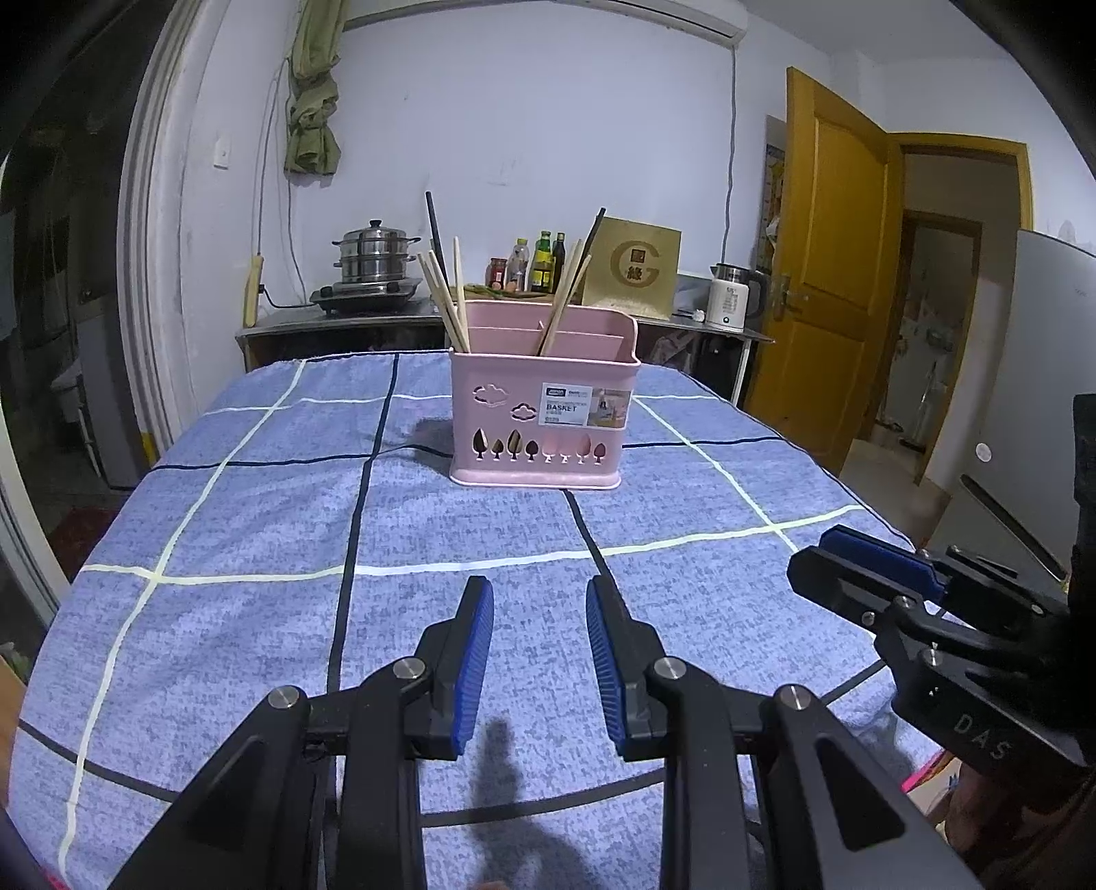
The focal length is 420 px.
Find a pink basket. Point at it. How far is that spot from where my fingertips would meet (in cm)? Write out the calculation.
Where the fingertips would meet: pixel (542, 588), depth ≈ 13.1 cm
Pink basket: pixel (534, 422), depth ≈ 32.5 cm
Forward = object depth - fingertip depth = 32.5 - 13.1 = 19.4 cm
Right of the fingertips ≈ -0.6 cm
Down from the fingertips ≈ -7.9 cm
Total distance = √(forward² + right² + down²) = √(19.4² + (-0.6)² + (-7.9)²) = 21.0 cm
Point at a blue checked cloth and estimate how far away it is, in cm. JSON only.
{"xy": [207, 598], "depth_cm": 19.5}
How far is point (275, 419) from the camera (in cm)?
41.8
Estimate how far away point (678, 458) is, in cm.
41.7
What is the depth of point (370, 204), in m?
1.302
